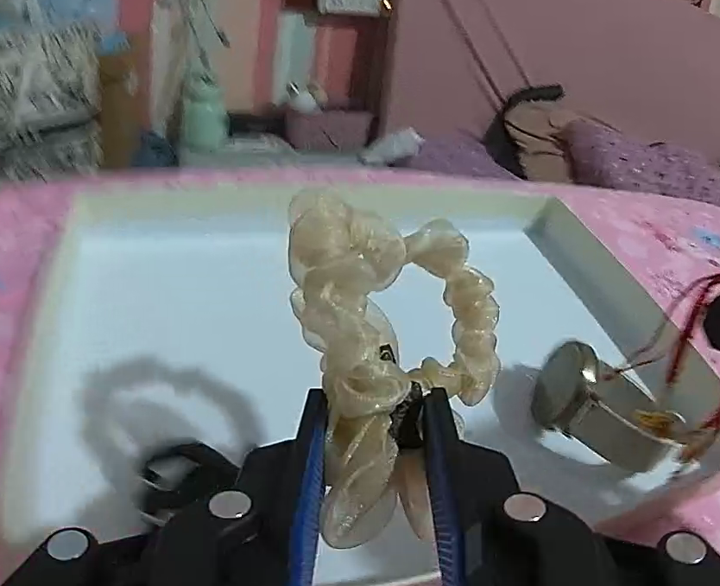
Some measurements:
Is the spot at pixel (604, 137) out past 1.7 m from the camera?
no
